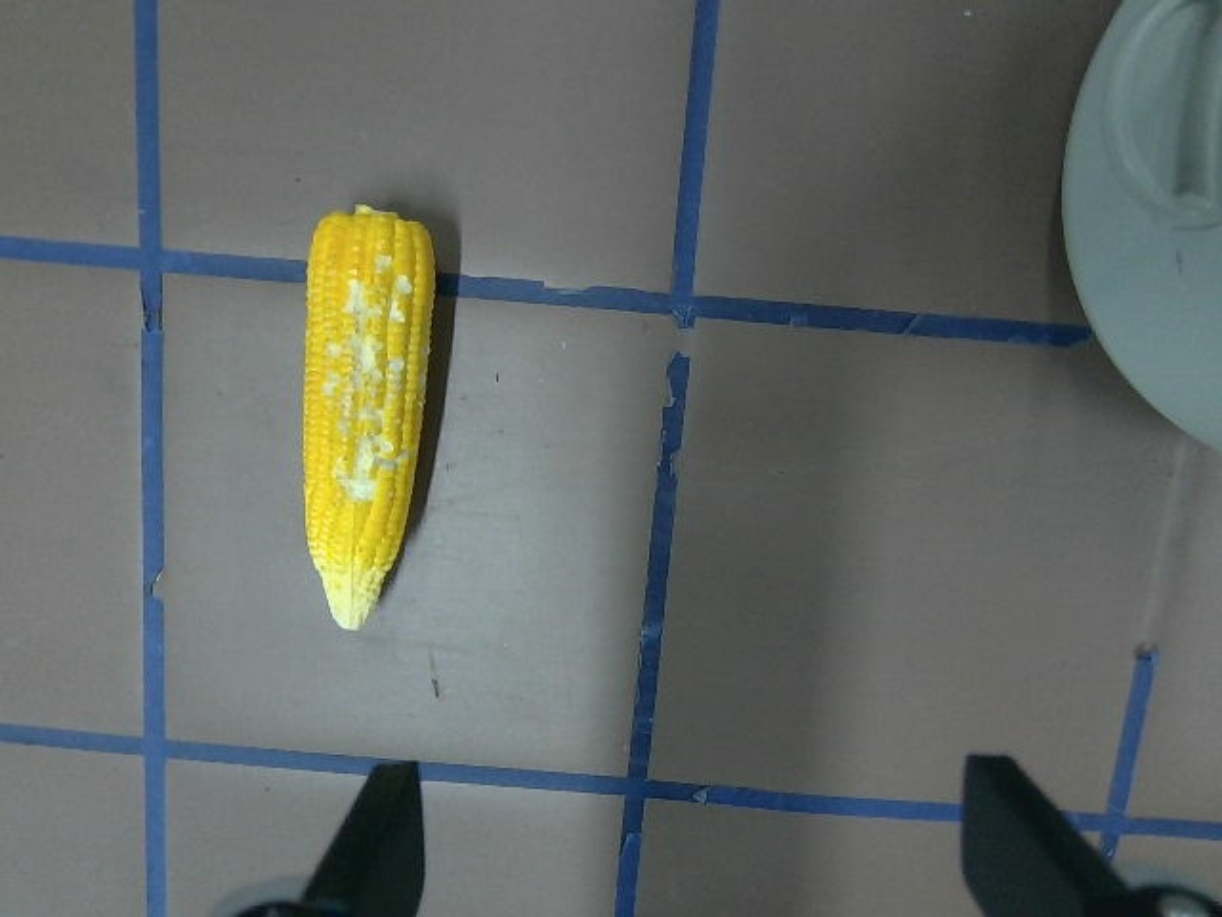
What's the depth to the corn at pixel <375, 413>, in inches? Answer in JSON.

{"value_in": 14.2}

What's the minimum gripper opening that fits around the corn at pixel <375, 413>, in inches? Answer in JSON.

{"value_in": 1.9}

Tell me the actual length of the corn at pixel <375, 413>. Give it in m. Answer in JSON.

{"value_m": 0.182}

